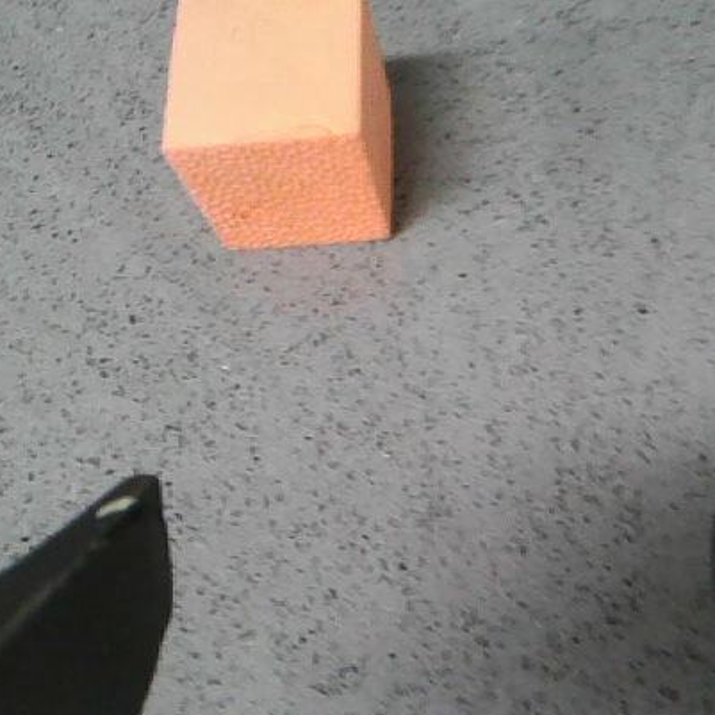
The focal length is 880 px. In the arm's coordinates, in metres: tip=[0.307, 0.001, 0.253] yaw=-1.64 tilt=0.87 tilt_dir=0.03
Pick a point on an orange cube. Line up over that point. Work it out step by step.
Orange cube: pixel (279, 116)
Where the gripper would land: (521, 663)
Error right in the image ≈ -0.060 m
Error up in the image ≈ 0.143 m
Image right, in the arm's axes = (cos(yaw), sin(yaw)) = (cos(-1.64), sin(-1.64)) = (-0.069, -0.998)
Image up, in the arm's axes = (-sin(yaw), cos(yaw)) = (0.998, -0.069)
Move = error right × image right + error up × image up = -0.060 × (-0.069, -0.998) + 0.143 × (0.998, -0.069) = (0.147, 0.050) m
Goal = tip + move = (0.307, 0.001) + (0.147, 0.050) = (0.454, 0.051) m
Distance to move = √(0.147² + 0.050²) = 0.155 m
Lined up to begin with (within 0.02 m)? 0.155 ≥ 0.02, so no
